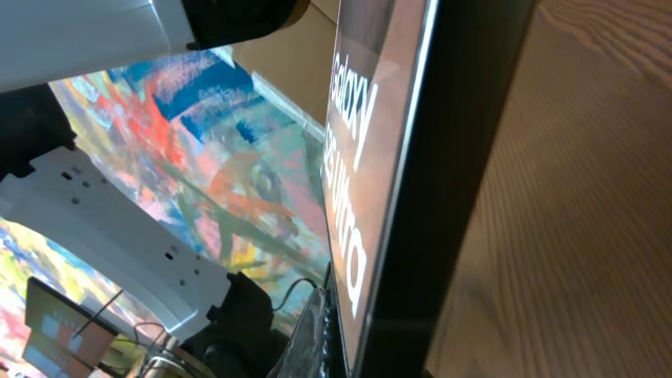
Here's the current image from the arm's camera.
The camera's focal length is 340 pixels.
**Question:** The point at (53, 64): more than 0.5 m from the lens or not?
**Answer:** No.

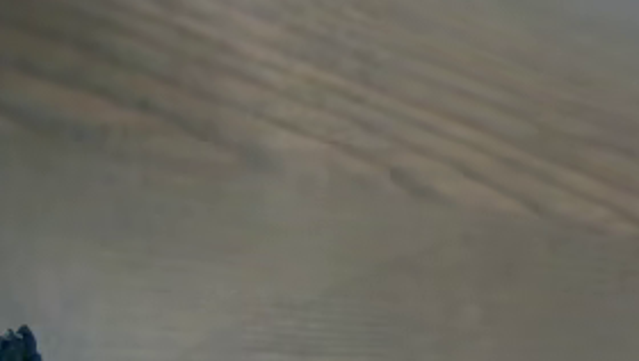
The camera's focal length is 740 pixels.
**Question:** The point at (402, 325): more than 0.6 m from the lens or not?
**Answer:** No.

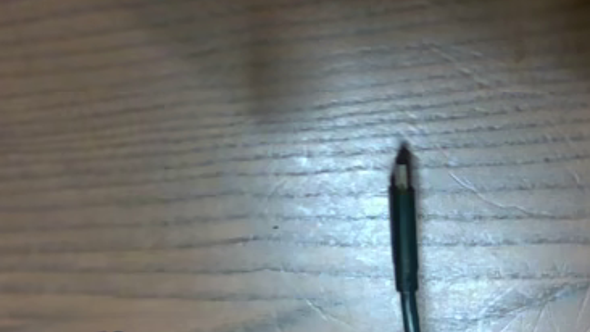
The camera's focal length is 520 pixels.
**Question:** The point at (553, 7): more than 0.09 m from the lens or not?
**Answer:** Yes.

